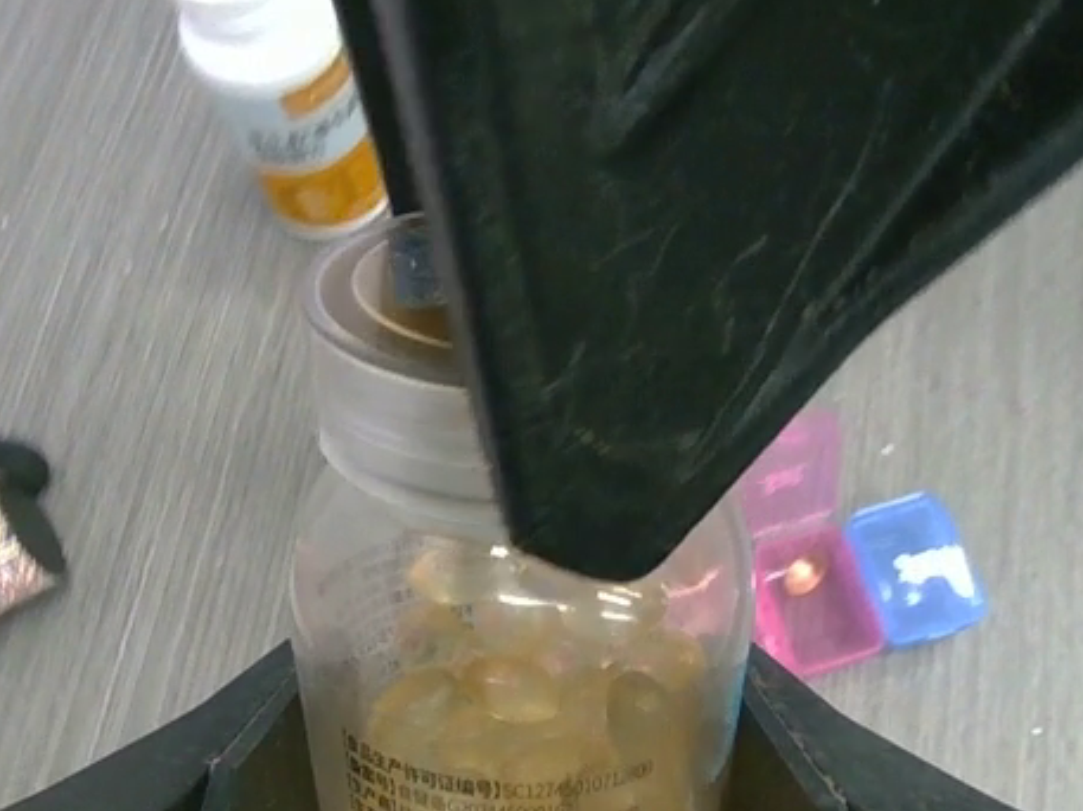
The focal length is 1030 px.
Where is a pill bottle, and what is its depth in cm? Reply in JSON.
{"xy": [520, 688], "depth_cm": 9.2}
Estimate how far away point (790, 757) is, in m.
0.10
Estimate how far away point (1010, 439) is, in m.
0.32
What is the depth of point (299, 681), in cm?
11.3
